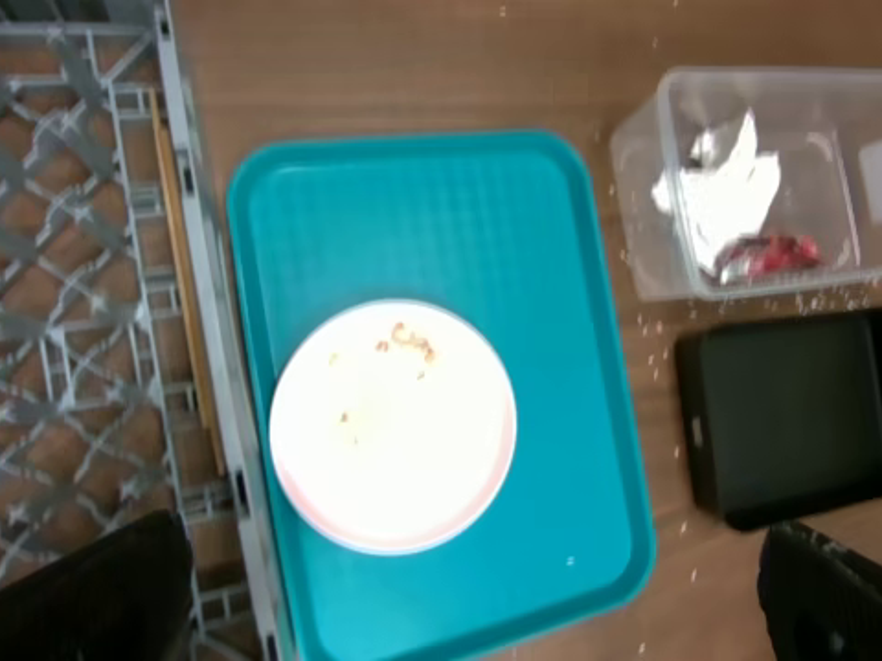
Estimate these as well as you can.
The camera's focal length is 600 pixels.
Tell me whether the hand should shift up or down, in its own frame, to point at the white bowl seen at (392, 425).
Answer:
Move down.
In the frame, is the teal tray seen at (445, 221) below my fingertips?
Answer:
No.
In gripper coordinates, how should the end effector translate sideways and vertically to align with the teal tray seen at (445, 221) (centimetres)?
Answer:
You'd move 3 cm left and 6 cm down.
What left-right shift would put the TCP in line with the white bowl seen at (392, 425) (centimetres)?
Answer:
Approximately 7 cm left.
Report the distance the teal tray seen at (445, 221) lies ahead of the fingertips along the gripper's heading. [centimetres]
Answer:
Around 42 cm forward.
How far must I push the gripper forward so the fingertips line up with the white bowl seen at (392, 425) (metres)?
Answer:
I'd say 0.31 m.
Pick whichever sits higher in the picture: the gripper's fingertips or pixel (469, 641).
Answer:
In the picture, the gripper's fingertips appear higher than pixel (469, 641).
